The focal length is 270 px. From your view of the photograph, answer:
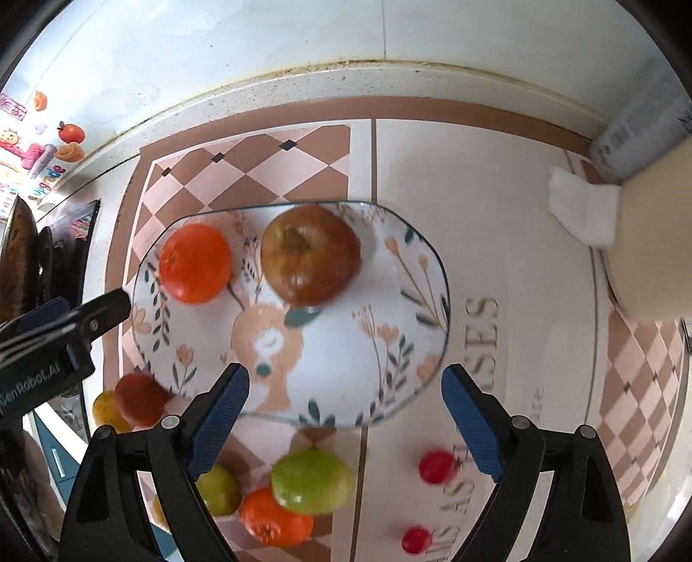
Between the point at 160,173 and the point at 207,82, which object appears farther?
the point at 160,173

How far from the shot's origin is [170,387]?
0.19 meters

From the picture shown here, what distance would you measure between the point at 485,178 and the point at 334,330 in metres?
0.19

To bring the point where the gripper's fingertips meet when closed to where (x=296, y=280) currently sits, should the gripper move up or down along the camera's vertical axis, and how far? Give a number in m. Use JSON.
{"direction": "up", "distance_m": 0.044}

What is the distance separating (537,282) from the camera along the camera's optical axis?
186 millimetres

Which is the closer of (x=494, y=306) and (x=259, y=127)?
(x=494, y=306)

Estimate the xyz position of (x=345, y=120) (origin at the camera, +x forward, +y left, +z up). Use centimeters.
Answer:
(22.7, -0.1, 17.4)

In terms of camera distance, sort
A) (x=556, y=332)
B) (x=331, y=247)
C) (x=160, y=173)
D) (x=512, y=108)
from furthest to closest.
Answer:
(x=160, y=173) > (x=512, y=108) > (x=556, y=332) > (x=331, y=247)

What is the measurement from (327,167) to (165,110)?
0.790 feet

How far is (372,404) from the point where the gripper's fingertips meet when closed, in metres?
0.06

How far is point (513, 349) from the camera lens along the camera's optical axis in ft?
0.60

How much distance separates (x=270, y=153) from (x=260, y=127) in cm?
4.5

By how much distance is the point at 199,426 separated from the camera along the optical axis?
6.9cm

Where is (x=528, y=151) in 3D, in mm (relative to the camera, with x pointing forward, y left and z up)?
(199, -192, 149)

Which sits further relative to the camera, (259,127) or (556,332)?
(259,127)

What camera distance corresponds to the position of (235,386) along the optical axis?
0.10 m

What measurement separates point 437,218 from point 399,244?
0.05 m

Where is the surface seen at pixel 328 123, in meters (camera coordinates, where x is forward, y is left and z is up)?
(0.229, 0.016, 0.171)

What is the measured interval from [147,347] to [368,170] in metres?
0.26

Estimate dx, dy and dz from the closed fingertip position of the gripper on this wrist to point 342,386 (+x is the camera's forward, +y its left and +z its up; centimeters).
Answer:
(5.9, 0.2, -3.1)

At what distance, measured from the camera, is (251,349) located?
7.99 inches

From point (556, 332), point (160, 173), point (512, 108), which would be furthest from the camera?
point (160, 173)

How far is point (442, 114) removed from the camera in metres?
0.21

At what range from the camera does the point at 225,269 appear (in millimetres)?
186

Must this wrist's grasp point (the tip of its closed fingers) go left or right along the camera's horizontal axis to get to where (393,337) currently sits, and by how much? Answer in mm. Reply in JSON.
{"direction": "right", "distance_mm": 34}

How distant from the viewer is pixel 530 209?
19.4cm
